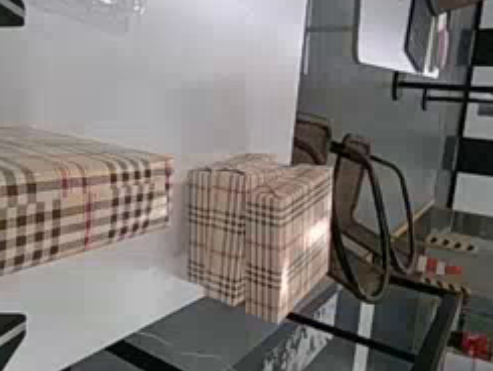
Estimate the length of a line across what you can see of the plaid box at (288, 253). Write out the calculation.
Real size ≈ 11.3 cm
Endpoints: (288, 170), (288, 311)
Apparent size = 311 − 170 = 141 px
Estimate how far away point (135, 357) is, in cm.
108.5
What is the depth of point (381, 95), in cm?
395.1
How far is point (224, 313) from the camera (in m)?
2.101
